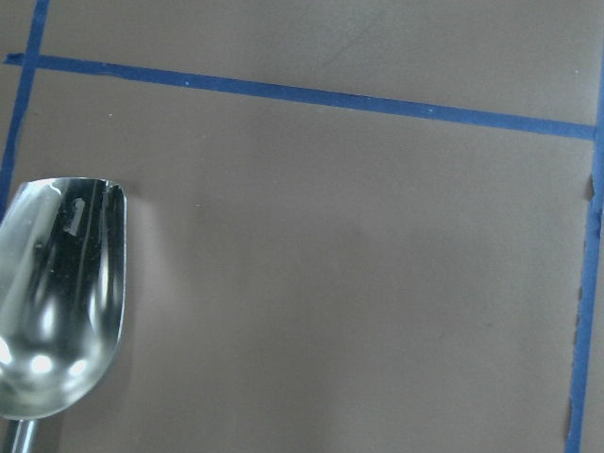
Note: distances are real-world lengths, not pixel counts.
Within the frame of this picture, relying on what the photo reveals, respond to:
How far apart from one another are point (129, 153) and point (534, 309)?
0.970ft

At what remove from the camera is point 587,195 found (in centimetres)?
29.8

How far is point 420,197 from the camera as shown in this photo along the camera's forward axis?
29.9 centimetres

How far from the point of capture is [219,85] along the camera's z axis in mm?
306

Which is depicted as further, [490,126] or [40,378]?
[490,126]

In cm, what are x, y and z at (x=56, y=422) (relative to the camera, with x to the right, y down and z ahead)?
(-16.5, 13.2, 29.0)

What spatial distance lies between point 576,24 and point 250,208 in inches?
10.38

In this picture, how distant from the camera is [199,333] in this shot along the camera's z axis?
29.3 cm

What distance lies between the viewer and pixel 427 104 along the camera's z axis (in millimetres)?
303

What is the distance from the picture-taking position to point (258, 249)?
29.7cm

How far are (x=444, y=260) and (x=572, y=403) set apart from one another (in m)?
0.126

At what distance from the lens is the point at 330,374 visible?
29.1 centimetres

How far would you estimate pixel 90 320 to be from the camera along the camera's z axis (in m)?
0.278

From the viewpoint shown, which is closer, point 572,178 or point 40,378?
point 40,378

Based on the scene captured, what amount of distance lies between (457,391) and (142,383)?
20.9cm

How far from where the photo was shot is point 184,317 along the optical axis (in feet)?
0.965

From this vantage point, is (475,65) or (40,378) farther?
(475,65)

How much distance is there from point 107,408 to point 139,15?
272 mm

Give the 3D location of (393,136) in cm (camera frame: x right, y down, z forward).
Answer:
(6.2, -6.1, 30.2)

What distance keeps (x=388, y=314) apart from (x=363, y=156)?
0.109m

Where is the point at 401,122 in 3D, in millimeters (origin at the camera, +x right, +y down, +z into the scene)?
(68, -71, 303)
